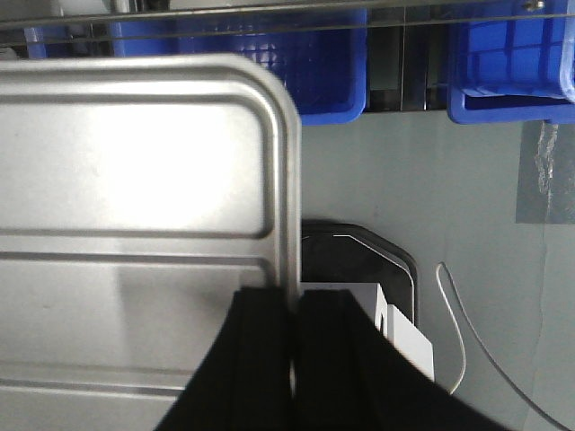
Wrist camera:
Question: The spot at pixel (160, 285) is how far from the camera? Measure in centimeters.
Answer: It's 14.6 cm away.

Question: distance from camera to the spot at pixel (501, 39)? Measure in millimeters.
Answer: That's 480 mm.

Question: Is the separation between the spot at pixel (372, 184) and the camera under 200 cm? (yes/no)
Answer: Yes.

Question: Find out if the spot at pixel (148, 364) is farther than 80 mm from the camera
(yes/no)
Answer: Yes.

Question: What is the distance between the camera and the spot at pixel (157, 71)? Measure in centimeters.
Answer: About 12.3 cm from the camera.

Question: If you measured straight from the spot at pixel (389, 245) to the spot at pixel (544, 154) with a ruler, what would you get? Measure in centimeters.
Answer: About 37.0 cm, straight-line.

